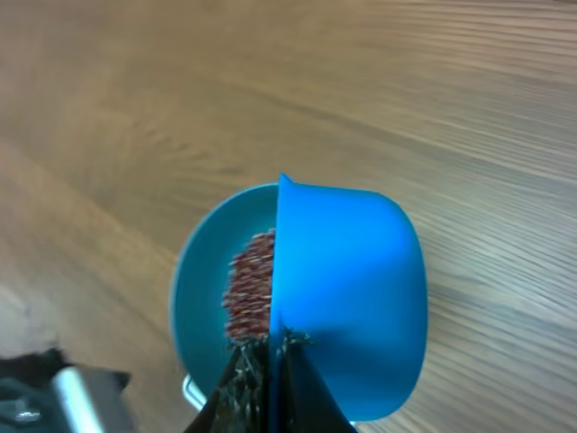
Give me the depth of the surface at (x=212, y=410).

Approximately 6.1 centimetres.

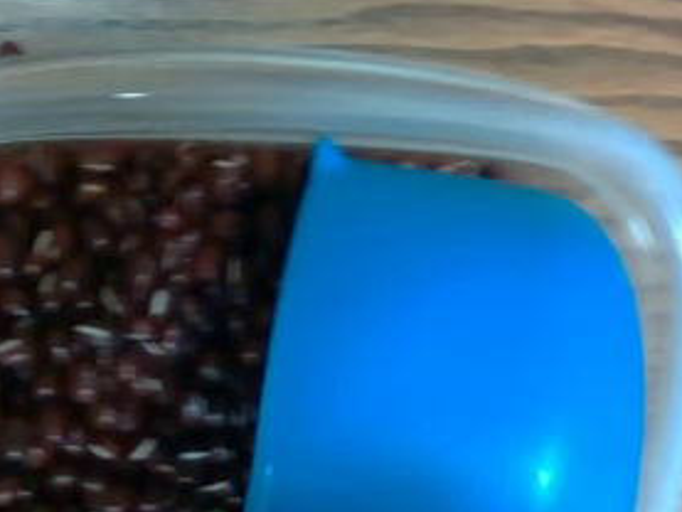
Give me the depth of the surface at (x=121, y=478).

Approximately 13.5 centimetres.

